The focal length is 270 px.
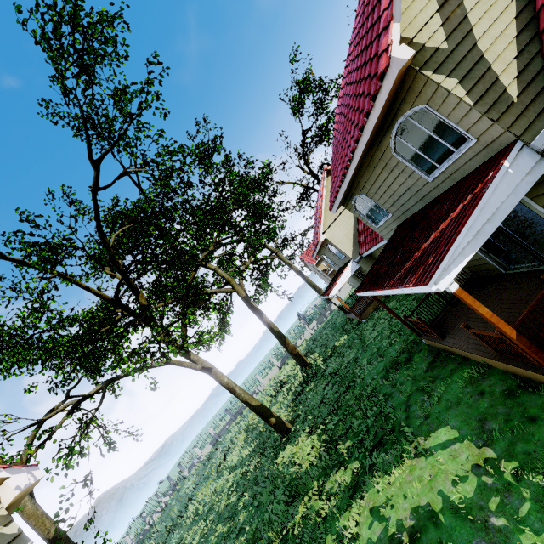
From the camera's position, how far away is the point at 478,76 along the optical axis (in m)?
5.19

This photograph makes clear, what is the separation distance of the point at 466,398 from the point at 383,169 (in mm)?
6795

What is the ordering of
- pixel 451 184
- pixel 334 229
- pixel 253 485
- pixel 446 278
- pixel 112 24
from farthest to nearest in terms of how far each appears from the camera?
pixel 334 229 > pixel 253 485 > pixel 112 24 > pixel 451 184 > pixel 446 278

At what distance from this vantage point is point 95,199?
1404 centimetres

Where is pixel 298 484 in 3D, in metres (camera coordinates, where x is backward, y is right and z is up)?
(-10.10, 0.99, -7.91)

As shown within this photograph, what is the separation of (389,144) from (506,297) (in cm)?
540

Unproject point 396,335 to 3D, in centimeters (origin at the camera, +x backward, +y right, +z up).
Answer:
(-1317, 603, -307)

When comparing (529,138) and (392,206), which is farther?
(392,206)

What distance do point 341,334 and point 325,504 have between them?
15302mm

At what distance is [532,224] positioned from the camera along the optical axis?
924cm

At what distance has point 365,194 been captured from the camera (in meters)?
10.7

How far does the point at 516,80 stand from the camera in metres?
5.14

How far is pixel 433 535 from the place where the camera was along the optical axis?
5078 mm

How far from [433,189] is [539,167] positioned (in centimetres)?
286

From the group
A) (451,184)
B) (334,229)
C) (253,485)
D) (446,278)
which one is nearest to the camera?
(446,278)

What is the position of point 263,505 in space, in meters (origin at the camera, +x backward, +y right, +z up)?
(-11.91, -0.35, -10.22)

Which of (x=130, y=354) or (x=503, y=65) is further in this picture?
(x=130, y=354)

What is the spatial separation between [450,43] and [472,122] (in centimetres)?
158

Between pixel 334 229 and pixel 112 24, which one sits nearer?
pixel 112 24

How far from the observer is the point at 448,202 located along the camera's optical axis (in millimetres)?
6605

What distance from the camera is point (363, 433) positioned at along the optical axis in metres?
9.30

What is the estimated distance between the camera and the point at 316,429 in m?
13.0

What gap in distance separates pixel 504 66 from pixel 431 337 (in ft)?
24.9
